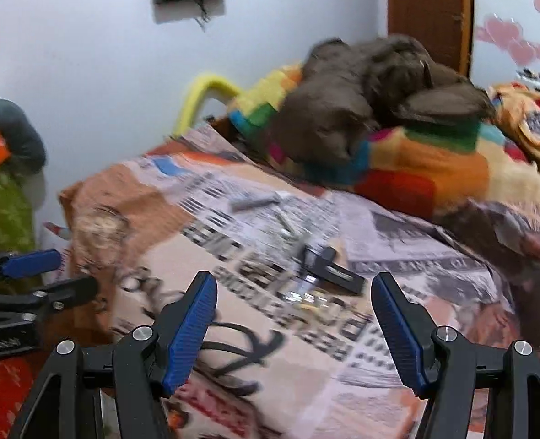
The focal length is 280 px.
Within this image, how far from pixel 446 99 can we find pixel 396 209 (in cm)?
25.1

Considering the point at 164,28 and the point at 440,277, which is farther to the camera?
the point at 164,28

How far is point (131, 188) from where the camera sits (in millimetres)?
549

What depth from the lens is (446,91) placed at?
0.455 meters

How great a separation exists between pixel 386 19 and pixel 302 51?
128.4 cm

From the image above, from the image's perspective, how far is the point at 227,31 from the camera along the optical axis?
129.0 cm

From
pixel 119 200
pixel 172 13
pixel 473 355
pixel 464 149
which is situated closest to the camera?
pixel 473 355

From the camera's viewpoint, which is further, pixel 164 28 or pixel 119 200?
pixel 164 28

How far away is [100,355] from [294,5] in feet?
6.679

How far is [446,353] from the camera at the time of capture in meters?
0.062

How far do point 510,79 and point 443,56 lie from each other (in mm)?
941

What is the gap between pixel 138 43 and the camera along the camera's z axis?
1.015 meters

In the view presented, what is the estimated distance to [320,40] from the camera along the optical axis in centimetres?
179.6

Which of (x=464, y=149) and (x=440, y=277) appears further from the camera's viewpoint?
(x=464, y=149)

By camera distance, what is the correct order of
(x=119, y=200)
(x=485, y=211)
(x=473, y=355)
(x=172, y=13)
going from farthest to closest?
(x=172, y=13) → (x=119, y=200) → (x=485, y=211) → (x=473, y=355)

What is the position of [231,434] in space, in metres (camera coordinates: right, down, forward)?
(-0.049, 0.246, 0.252)

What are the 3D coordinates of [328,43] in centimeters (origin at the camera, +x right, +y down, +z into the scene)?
(17.2, -54.3, 73.6)

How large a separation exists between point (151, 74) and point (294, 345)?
4.364 feet

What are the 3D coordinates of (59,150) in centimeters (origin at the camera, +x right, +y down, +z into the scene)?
(-95.2, -29.0, 97.9)

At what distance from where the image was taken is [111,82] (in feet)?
3.346

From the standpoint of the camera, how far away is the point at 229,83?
1410 millimetres

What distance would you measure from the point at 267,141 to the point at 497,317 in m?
0.683

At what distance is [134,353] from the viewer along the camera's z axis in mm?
69
